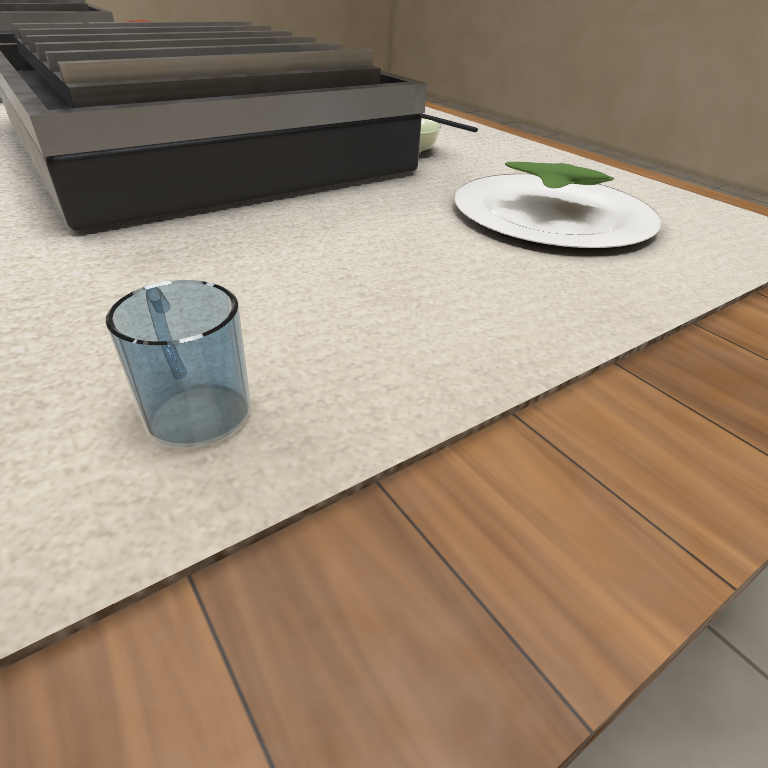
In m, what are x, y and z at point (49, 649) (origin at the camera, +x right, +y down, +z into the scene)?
(-0.168, 0.134, 0.265)

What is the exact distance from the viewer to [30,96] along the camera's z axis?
611 millimetres

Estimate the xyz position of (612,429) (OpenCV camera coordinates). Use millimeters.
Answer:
(178, 35, 409)

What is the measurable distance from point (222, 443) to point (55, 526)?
0.109m

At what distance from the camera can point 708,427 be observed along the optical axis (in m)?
0.415

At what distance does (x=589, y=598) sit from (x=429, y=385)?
19.6 cm

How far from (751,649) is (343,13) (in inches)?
239.14

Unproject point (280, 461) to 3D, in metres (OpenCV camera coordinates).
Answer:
(-0.071, 0.053, 0.359)

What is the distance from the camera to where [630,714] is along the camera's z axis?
3.162 ft

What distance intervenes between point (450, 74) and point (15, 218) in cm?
543.1

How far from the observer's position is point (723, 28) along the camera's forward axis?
3226 millimetres

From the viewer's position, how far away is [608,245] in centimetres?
63.8

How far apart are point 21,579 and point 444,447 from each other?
0.878 ft

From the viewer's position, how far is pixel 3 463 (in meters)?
0.348

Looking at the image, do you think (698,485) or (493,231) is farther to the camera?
(493,231)

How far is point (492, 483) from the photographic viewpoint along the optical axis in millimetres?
362

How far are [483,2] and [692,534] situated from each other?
5.490 meters

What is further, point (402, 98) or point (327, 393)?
point (402, 98)

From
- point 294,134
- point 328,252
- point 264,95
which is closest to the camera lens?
point 328,252

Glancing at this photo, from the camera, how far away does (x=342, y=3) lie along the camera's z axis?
520.5cm

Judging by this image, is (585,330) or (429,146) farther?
(429,146)

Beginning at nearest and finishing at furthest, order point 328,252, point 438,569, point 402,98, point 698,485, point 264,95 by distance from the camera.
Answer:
point 438,569, point 698,485, point 328,252, point 264,95, point 402,98

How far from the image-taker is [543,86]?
14.333 feet
